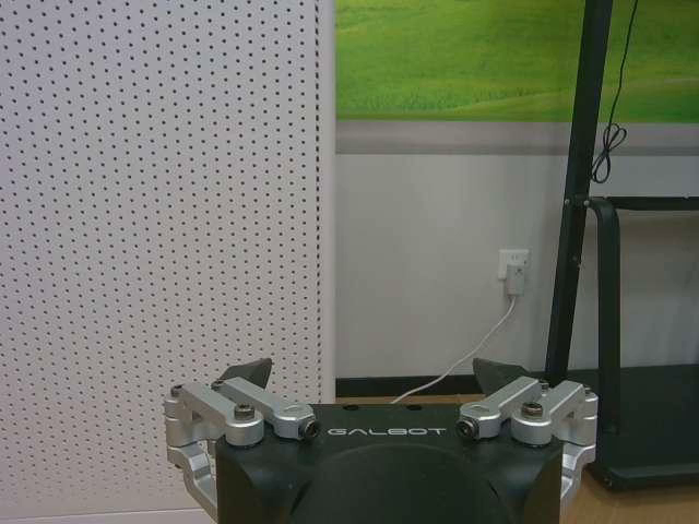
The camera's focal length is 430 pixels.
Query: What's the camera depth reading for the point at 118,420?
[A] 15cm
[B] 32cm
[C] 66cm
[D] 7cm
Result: [C]
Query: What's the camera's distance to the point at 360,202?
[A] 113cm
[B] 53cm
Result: [A]
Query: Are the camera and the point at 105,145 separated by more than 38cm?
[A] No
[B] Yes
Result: [B]
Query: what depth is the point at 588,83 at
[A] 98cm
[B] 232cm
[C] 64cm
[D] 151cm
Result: [A]
